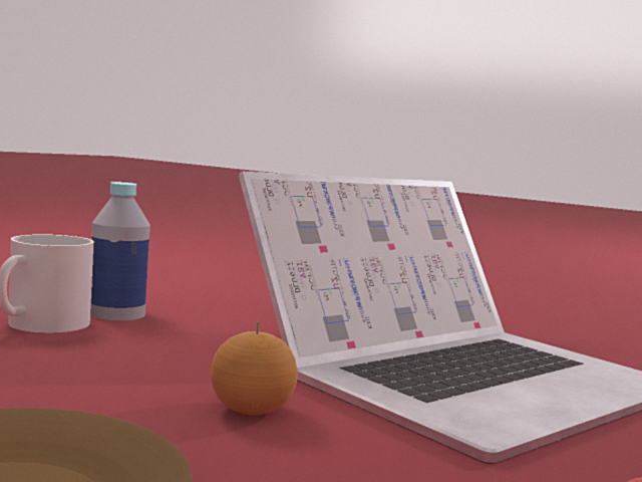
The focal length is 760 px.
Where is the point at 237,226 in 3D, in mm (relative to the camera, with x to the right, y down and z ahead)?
(-219, -38, 1977)

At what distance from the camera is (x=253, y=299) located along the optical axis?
1.080 meters

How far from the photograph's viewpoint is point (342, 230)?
841 mm

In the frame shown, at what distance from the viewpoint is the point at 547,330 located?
103.8cm

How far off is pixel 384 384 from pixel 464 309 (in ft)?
0.848

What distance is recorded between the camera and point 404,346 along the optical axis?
83.1cm

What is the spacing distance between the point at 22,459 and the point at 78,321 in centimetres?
35.7

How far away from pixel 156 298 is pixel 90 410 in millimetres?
434

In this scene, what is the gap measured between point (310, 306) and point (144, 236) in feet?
0.833

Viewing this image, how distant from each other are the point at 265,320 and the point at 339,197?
20.2 cm

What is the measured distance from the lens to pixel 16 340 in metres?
0.779

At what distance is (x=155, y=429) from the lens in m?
0.577

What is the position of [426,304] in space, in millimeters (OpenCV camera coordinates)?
(123, 74, 881)

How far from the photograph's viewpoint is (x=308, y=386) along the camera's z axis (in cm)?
71.3

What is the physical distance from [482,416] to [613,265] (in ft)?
4.294

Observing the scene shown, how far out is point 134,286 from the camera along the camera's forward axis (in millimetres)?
902

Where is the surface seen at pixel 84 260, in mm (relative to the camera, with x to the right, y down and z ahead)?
(-262, 22, 837)

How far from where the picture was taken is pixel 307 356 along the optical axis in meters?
0.740

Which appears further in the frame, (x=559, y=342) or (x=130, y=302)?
(x=559, y=342)
